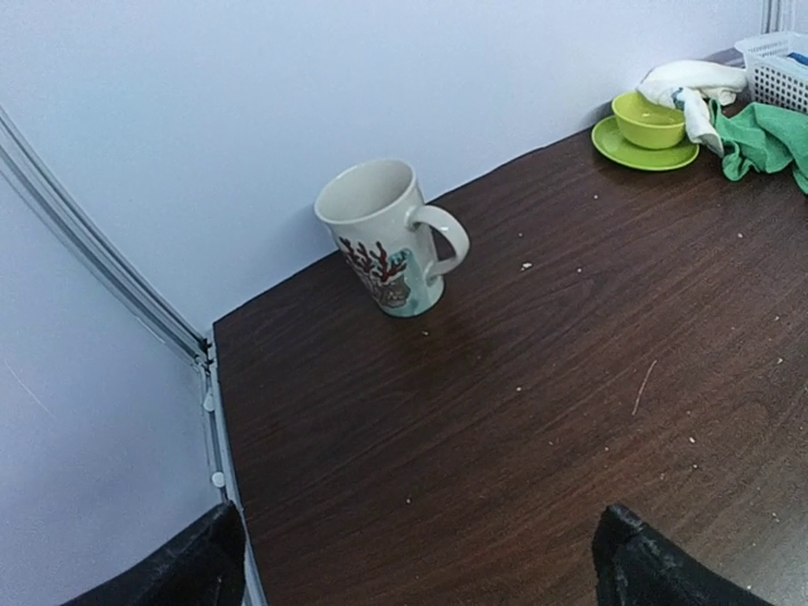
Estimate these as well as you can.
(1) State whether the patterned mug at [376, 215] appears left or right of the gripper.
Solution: left
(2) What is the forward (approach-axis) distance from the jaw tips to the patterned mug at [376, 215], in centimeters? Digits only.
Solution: 26.3
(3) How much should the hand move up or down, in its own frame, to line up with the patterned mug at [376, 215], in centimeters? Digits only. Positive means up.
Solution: 2.5
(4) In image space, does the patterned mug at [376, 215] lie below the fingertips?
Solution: no
